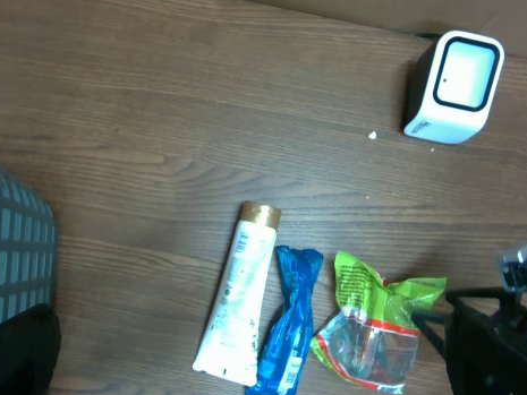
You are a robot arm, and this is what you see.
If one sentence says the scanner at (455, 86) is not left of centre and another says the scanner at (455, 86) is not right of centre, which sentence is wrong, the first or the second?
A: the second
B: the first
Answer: A: the second
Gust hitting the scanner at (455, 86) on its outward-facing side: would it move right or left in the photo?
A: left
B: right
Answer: A: left
